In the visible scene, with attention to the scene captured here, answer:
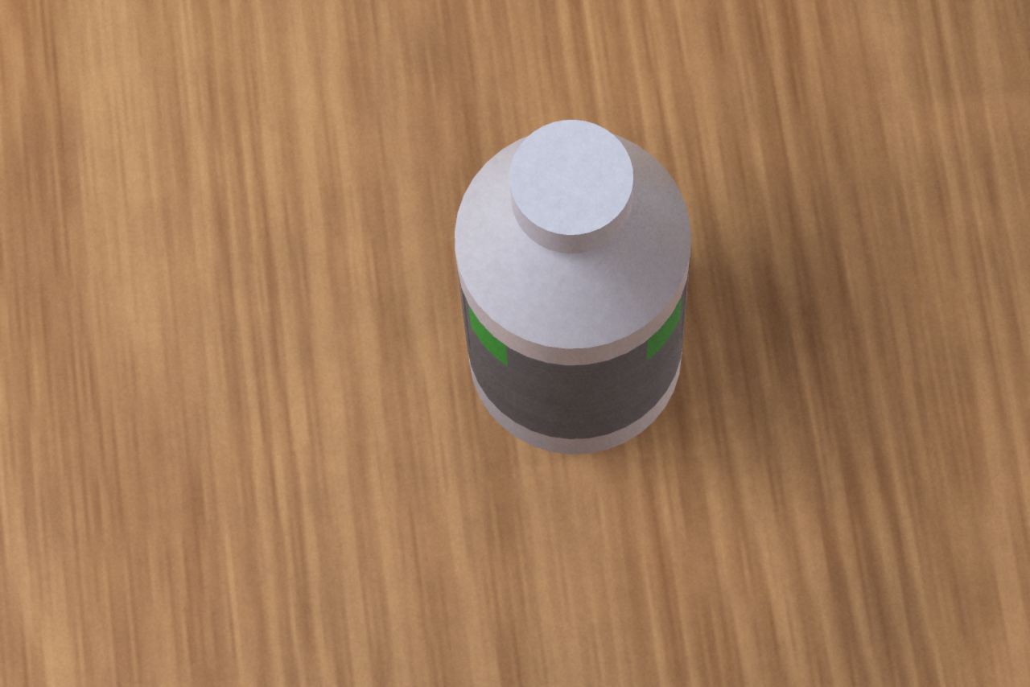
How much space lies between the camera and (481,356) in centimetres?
81.3

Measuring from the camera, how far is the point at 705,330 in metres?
0.865

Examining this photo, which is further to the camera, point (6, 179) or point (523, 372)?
point (6, 179)

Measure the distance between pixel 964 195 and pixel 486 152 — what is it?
0.139 m

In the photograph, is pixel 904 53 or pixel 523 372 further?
pixel 904 53

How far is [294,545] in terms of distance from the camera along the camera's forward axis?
848 millimetres

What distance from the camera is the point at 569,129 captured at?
2.428 ft

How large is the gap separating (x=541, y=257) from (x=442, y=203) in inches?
5.26

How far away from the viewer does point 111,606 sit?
84.4cm

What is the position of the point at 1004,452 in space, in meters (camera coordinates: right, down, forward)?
(0.137, 0.031, 0.851)

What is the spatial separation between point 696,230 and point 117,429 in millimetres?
175

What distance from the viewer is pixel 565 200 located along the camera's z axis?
2.409ft

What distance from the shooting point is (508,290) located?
0.761 m

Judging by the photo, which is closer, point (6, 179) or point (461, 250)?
point (461, 250)

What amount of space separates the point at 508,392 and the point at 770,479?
0.274 feet

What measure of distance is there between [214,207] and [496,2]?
0.340 ft

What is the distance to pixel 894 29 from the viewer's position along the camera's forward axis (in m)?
0.893

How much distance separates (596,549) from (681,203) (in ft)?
0.387

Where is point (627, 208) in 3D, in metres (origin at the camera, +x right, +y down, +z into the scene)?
(0.027, -0.033, 0.738)

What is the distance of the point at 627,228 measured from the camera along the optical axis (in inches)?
29.55

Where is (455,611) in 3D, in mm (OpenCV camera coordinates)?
(-17, 74, 841)
